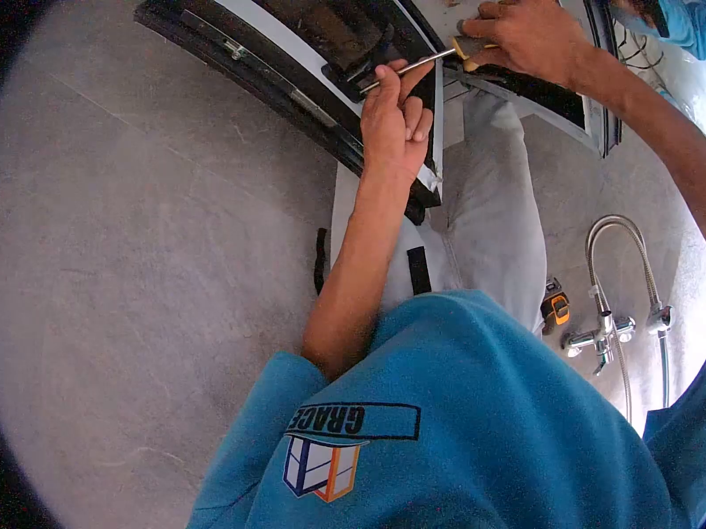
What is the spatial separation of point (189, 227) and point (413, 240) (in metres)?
0.31

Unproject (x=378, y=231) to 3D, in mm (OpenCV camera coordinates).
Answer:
(26, -33, 266)

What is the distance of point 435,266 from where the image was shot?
1.223 feet

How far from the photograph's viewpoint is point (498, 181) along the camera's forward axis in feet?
1.25

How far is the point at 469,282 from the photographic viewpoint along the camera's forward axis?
1.156 ft

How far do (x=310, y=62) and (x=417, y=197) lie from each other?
0.810ft

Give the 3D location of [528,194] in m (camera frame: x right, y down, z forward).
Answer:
(0.289, -0.118, 0.370)

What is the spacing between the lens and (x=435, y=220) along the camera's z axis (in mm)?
460

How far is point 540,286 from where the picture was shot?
32.8 centimetres

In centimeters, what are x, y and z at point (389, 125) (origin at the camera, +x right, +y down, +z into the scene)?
(3.2, -13.1, 22.9)

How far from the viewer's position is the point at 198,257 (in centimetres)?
29.8

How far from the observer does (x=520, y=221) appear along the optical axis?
35.3cm

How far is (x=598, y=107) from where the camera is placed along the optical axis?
0.656ft

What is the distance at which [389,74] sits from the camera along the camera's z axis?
218mm

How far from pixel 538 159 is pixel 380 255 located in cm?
71.3
